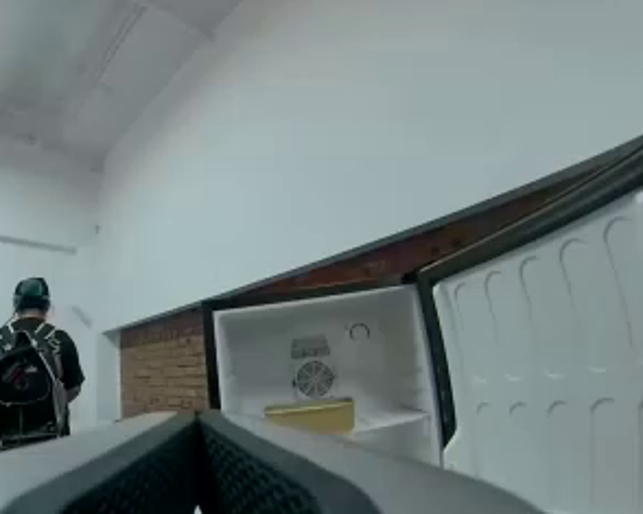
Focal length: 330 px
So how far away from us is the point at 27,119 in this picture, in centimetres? 180.1 cm
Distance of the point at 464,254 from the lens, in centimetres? 50.9 cm
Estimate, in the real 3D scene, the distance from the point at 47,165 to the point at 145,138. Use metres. 1.045 m
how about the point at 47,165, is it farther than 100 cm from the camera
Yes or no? yes
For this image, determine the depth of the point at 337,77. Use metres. 1.226 m
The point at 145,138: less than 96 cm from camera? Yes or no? no
